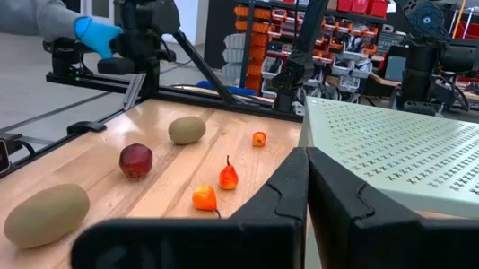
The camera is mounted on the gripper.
> Is the dark red pomegranate closer to the image's left edge than to its right edge?
Yes
> If paint floods the photo upward from the bottom, does the brown-green kiwi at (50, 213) stay clear of it longer than the dark red pomegranate?
No
> Suppose the brown-green kiwi gets nudged to the right in the picture; would it end up more centred?
Yes
> Going by the picture, should the brown-green kiwi be shifted left or right to make it less off-centre?
Right
> In the camera's view, which way, right or left, should the dark red pomegranate be pushed to move it toward the gripper?
Right
